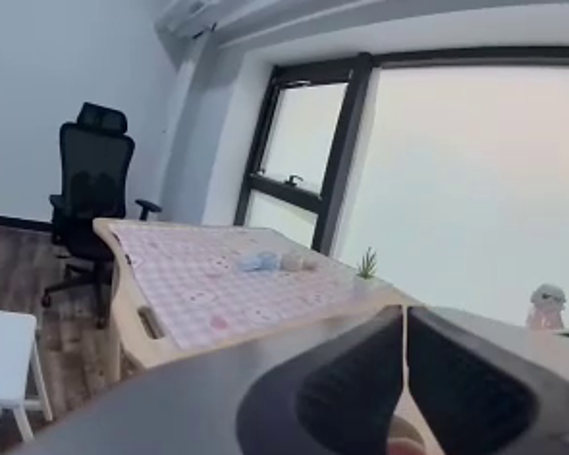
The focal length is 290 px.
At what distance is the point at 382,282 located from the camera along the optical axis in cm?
101.7

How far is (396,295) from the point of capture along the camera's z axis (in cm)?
91.1

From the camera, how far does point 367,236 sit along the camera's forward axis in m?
1.50

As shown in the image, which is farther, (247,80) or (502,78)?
(247,80)

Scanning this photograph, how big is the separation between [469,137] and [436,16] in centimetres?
54.5

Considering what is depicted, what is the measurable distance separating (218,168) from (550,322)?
2125 mm

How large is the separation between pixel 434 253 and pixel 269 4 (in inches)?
70.78

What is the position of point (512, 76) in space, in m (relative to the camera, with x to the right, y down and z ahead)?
(0.915, -0.623, 0.843)

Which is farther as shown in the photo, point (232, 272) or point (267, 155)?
point (267, 155)

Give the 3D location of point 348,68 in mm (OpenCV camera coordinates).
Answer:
(325, -933, 1536)

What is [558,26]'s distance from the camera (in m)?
0.53

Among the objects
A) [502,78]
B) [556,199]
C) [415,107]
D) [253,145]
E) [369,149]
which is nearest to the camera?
[556,199]

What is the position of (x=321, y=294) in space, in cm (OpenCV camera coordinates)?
(10.0, 19.5, 87.1)

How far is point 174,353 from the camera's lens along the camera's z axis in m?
0.54

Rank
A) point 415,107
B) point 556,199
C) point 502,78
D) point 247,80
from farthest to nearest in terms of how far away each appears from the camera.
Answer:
point 247,80
point 415,107
point 502,78
point 556,199

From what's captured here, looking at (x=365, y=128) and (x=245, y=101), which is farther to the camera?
(x=245, y=101)

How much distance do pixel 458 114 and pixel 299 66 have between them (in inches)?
49.80

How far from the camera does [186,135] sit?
8.647 feet

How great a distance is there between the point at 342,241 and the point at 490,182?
88.1cm

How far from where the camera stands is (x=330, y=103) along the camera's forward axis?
1.71 meters

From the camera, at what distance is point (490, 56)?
86.7cm

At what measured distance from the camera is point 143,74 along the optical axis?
2.54 m

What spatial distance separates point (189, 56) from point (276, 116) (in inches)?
41.02
